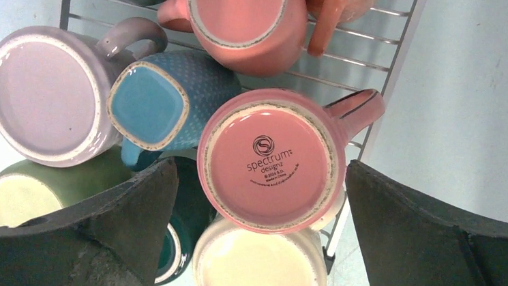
Treating the picture as a map oriented with north at the top, which is further south: the blue mug at (173, 87) or the teal mug at (193, 213)? The teal mug.
Rejecting the object shown higher in the frame, which of the blue mug at (173, 87) or the teal mug at (193, 213) would be chosen? The teal mug.
